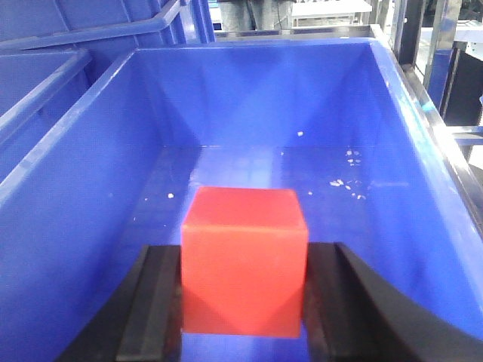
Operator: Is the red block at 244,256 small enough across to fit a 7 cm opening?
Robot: yes
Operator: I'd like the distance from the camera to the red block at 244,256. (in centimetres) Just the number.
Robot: 10.5
